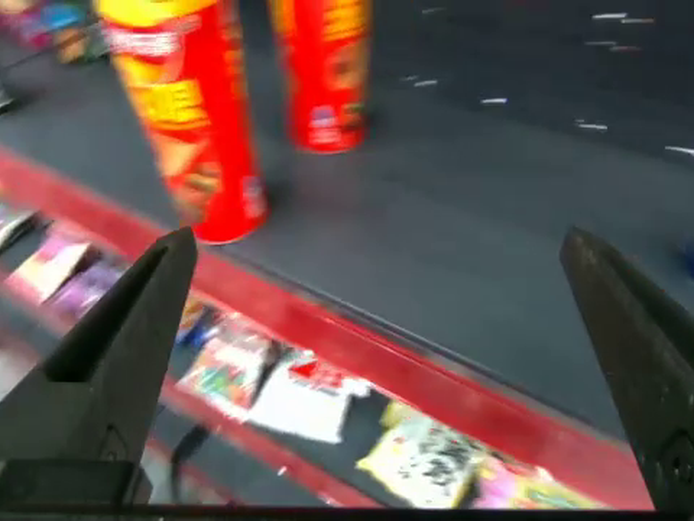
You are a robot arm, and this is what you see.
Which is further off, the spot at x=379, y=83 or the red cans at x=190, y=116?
That's the spot at x=379, y=83.
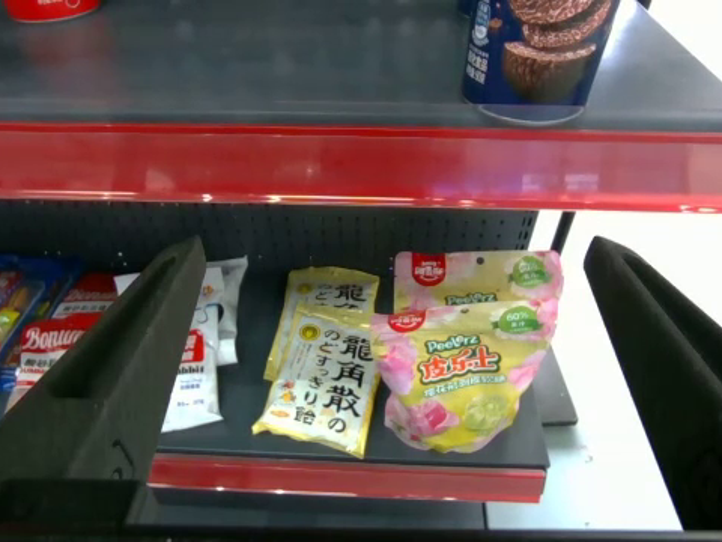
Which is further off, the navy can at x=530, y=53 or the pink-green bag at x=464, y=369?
That's the pink-green bag.
